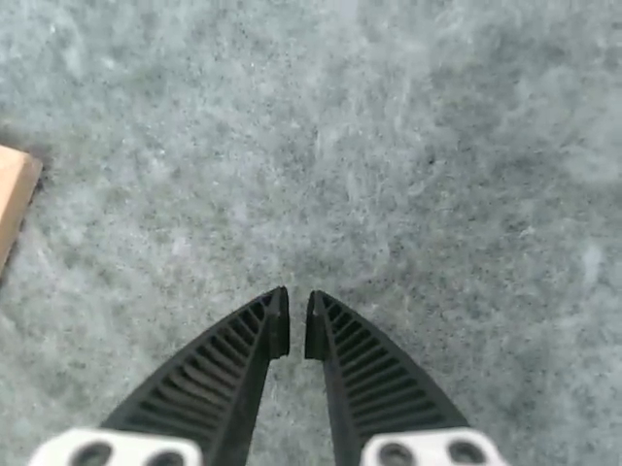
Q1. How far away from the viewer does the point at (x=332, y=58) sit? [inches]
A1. 5.9 in

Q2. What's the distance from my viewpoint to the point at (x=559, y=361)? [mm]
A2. 137 mm

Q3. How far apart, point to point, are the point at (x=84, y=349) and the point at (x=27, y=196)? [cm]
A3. 5.3 cm

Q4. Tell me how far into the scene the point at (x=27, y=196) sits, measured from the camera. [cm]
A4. 14.3 cm

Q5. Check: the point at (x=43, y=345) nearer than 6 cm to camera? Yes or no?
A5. no

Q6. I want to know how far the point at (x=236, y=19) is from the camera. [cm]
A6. 15.3 cm

